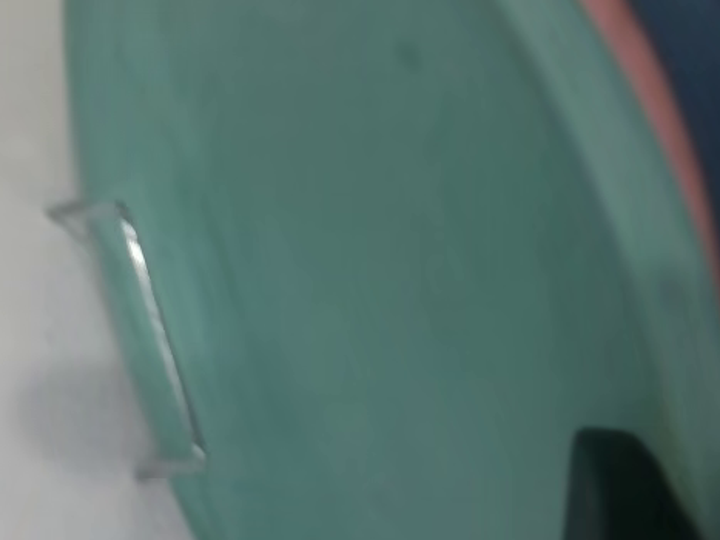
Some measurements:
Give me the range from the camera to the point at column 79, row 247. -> 31 centimetres
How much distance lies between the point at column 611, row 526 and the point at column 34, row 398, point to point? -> 24 centimetres
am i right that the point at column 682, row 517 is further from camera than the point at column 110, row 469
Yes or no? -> no
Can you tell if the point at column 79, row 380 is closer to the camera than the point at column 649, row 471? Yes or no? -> no
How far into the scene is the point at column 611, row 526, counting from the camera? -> 10 centimetres
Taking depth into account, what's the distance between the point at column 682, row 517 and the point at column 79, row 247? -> 25 centimetres
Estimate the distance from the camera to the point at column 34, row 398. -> 30 centimetres
